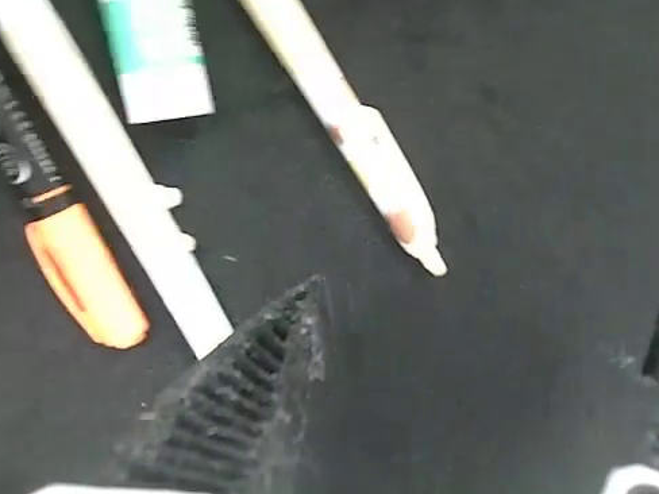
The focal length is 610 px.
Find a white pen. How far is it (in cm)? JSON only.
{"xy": [93, 146], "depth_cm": 16.2}
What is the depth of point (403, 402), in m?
0.21
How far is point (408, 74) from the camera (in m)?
0.20
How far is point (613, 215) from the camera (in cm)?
24.0
